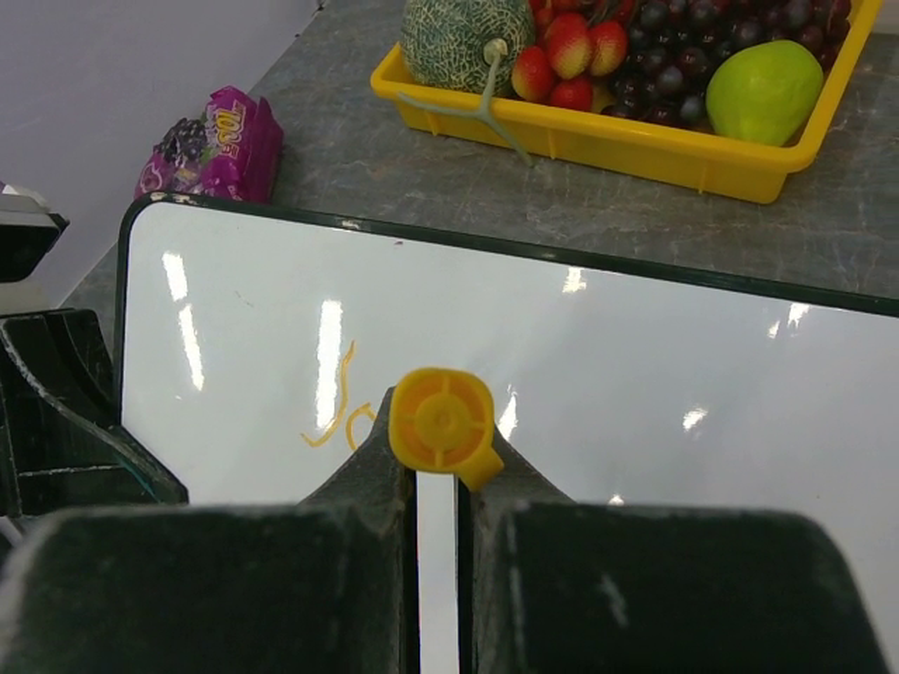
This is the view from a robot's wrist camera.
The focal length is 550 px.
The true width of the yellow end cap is 0.6 in.
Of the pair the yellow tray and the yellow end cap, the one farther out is the yellow tray.
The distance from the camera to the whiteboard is 7.9 in.
